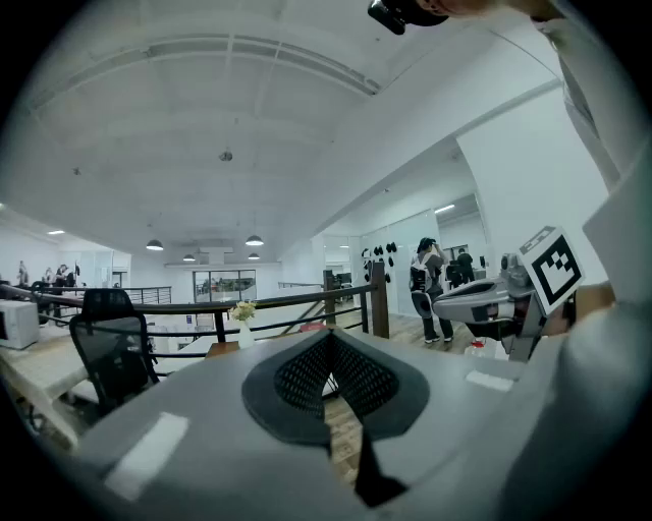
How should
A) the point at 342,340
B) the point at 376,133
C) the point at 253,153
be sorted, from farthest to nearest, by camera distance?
the point at 253,153 → the point at 376,133 → the point at 342,340

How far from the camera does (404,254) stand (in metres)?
3.57

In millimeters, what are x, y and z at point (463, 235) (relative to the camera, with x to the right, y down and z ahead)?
(3587, -589, 3338)

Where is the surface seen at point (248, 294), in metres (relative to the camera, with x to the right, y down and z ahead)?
(-3.130, 1.442, 5.481)

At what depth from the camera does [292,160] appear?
112.29 inches

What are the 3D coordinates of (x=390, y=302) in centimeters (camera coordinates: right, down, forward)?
(166.5, 122.3, 389.9)

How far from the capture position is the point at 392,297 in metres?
3.85

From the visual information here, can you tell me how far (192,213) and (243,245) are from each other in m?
2.31

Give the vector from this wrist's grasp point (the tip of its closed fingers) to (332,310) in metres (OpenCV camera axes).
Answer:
(0.064, 0.984, 2.776)

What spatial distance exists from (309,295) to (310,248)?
9.690ft

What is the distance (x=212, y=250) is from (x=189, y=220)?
1548 mm

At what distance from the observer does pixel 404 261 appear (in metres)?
3.57

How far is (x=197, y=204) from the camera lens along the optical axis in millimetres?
3311

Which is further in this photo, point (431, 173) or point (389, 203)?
point (389, 203)

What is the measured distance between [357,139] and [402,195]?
210.1cm

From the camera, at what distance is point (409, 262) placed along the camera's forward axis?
348.1cm

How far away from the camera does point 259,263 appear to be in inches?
217.67

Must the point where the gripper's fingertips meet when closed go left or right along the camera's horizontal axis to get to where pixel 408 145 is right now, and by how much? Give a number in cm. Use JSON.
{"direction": "right", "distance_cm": 77.0}

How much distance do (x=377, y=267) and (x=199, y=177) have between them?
4.00 meters

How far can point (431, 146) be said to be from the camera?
1.02 meters

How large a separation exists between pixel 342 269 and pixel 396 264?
1591 mm

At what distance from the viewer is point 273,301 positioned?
1195mm

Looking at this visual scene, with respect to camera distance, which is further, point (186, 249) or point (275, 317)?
point (186, 249)

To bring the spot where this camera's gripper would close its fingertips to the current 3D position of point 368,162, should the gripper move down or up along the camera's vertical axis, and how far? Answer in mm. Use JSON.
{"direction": "up", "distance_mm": 1239}

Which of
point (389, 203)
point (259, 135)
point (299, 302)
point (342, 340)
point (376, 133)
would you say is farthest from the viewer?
point (389, 203)

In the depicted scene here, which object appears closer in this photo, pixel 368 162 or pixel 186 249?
pixel 368 162

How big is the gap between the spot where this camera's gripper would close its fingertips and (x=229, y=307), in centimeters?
123.8
